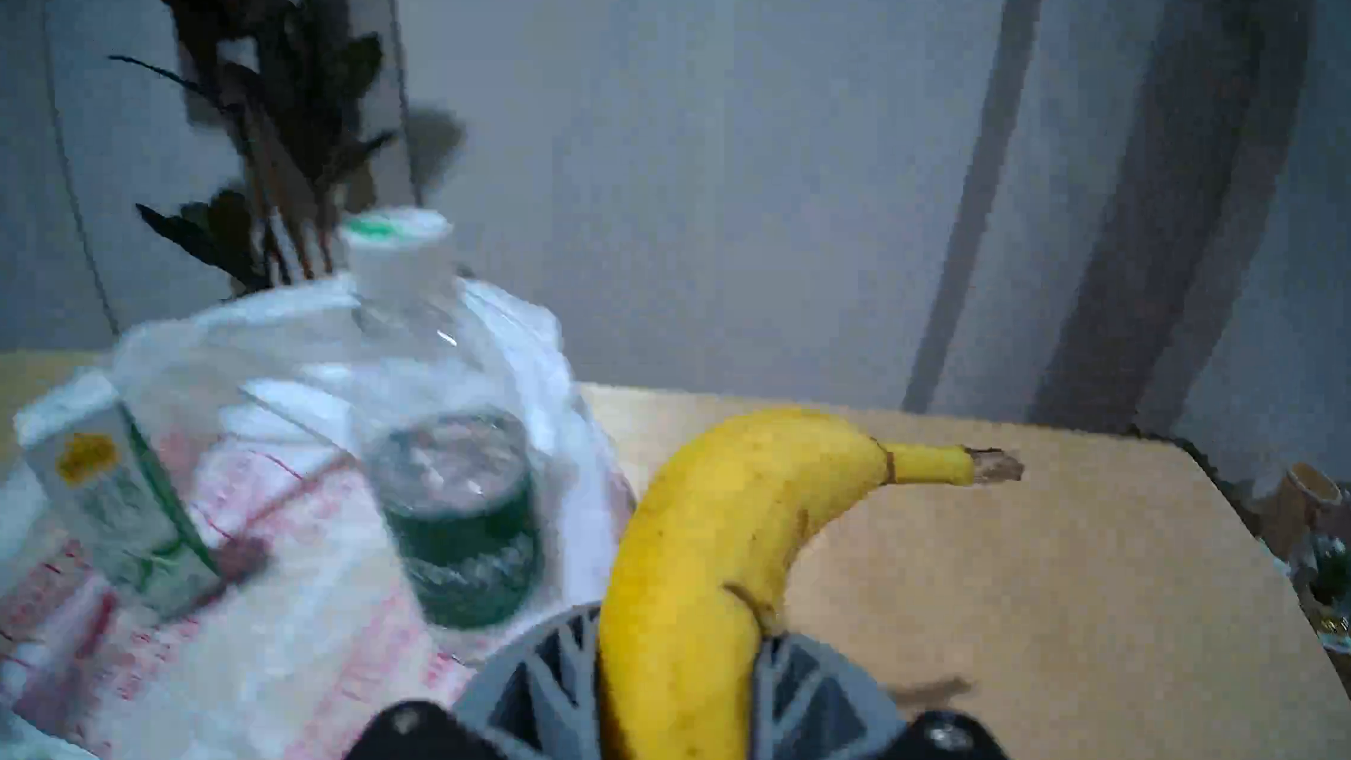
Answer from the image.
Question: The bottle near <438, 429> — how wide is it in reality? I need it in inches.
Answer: Close to 2.2 inches.

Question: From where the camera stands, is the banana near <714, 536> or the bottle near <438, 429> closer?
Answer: The banana is in front.

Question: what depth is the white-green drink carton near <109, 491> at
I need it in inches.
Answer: Approximately 8.4 inches.

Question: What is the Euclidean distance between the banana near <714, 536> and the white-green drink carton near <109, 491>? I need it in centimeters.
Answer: Around 27.8 centimeters, point to point.

